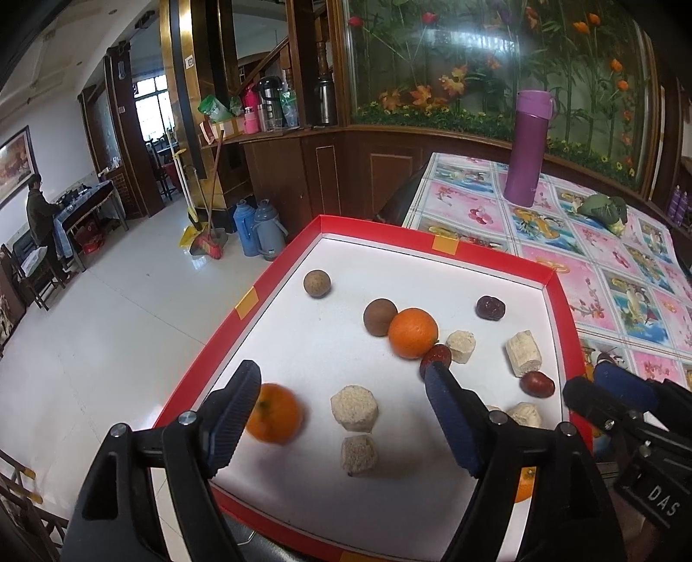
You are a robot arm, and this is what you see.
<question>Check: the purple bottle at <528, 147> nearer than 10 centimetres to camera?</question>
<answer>no</answer>
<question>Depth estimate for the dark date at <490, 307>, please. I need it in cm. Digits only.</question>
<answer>19.6</answer>
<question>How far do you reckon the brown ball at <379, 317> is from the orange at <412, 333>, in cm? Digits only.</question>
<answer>3.0</answer>
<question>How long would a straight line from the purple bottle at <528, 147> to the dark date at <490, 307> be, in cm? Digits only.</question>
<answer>35.0</answer>
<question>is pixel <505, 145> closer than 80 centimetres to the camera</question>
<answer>no</answer>
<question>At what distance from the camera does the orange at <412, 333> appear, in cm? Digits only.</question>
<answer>16.0</answer>
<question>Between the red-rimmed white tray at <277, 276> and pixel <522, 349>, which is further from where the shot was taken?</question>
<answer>red-rimmed white tray at <277, 276></answer>
